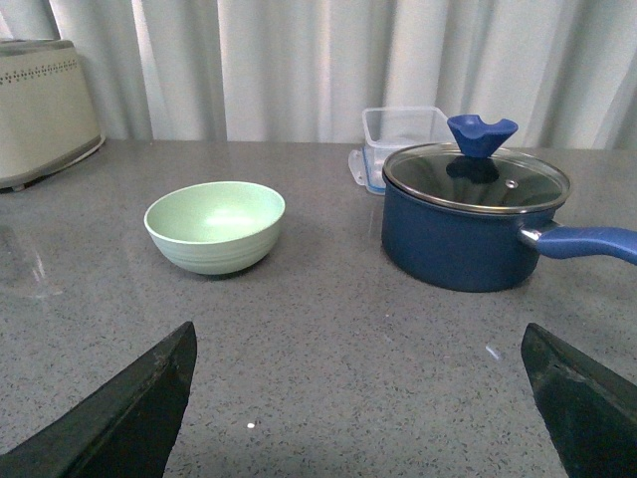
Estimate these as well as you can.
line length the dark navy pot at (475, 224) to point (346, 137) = 47.4 cm
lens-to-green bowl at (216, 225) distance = 45.1 cm
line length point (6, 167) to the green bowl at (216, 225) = 34.8 cm
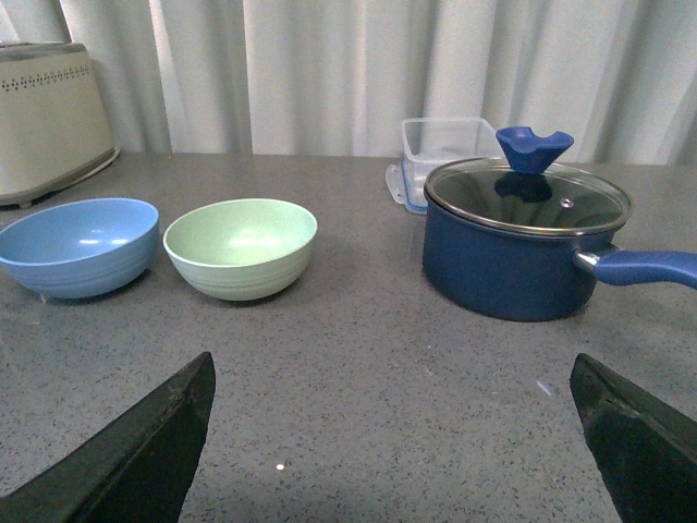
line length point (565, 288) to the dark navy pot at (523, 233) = 6.8 cm
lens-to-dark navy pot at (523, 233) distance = 32.0 cm
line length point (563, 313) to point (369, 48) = 50.3 cm
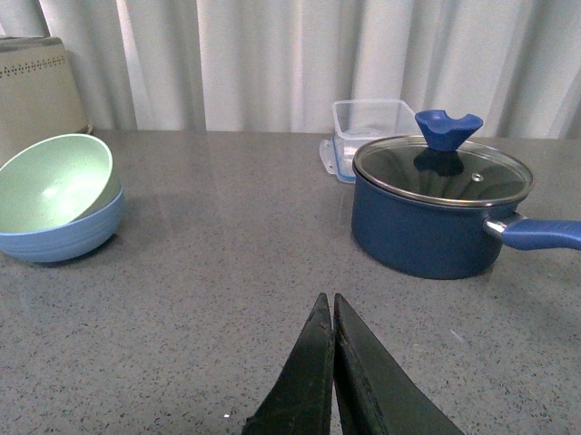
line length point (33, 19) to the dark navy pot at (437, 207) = 80.1 cm
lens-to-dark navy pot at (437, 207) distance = 30.6 cm
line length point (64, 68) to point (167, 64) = 18.0 cm
